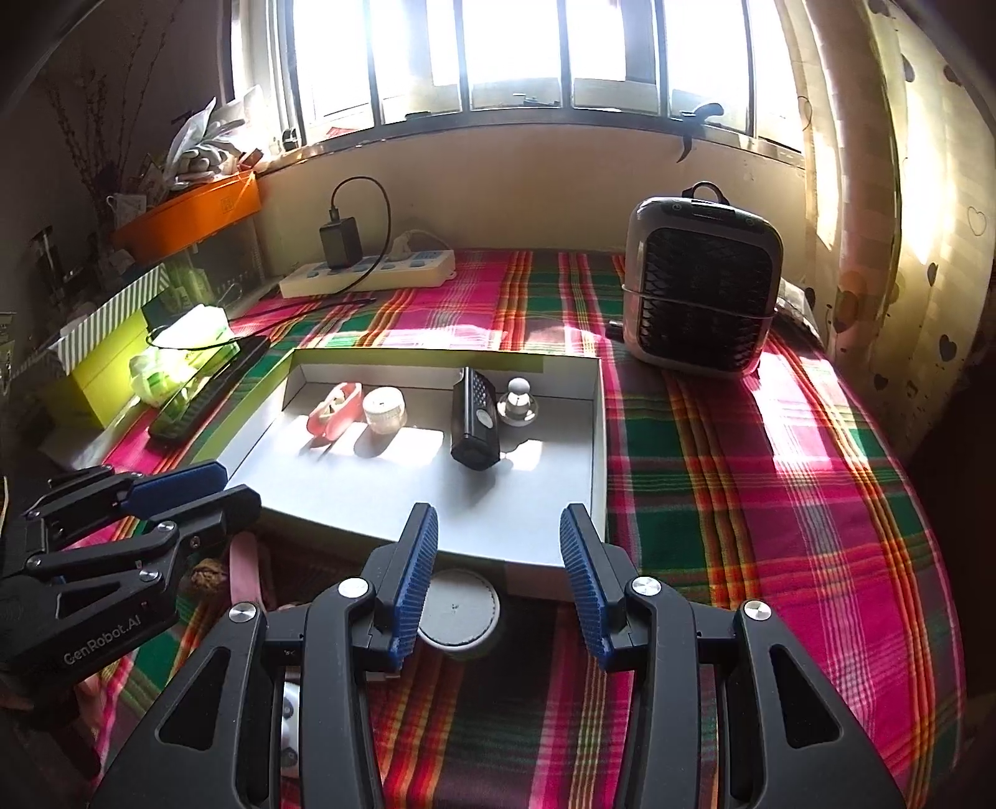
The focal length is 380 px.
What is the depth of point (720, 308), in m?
0.226
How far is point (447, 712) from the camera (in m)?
0.123
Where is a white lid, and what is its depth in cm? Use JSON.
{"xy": [458, 613], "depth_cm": 13.0}
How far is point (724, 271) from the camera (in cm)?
21.1
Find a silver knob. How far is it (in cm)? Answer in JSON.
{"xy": [517, 402], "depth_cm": 23.4}
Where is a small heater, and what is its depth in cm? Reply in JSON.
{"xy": [701, 287], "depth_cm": 22.5}
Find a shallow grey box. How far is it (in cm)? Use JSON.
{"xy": [586, 448], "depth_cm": 22.6}
